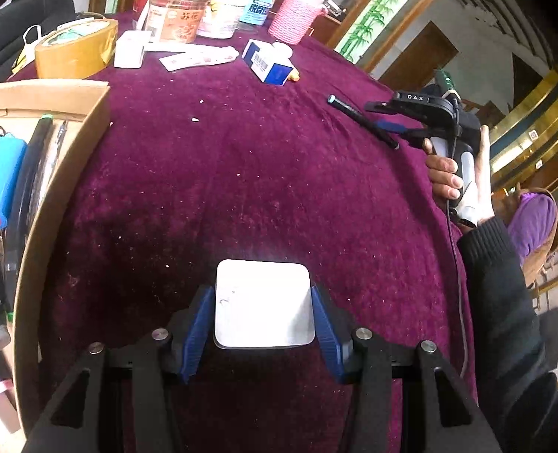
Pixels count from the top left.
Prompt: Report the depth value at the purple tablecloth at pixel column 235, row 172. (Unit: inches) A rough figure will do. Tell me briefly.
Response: Roughly 7 inches from the viewpoint.

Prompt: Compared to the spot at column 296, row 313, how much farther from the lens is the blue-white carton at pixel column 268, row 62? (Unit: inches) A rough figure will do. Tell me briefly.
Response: Roughly 5 inches farther from the camera.

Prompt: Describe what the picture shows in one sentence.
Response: A black two-fingered gripper is around a white square object above a table covered in dark purple cloth, with an open box of items on the left and a person's hand holding a device with a cable on the right.

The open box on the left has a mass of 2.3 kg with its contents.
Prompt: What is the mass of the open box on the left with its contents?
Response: 2.3 kg

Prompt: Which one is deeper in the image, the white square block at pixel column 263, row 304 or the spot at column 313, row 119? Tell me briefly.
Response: The spot at column 313, row 119, by depth.

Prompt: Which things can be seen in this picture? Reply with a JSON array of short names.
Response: ["cloth-covered table", "white square object", "gripper fingers", "open box of items", "small carton", "jars", "hand holding a device", "cable", "pen-like stick"]

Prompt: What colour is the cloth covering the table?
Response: The cloth is dark purple.

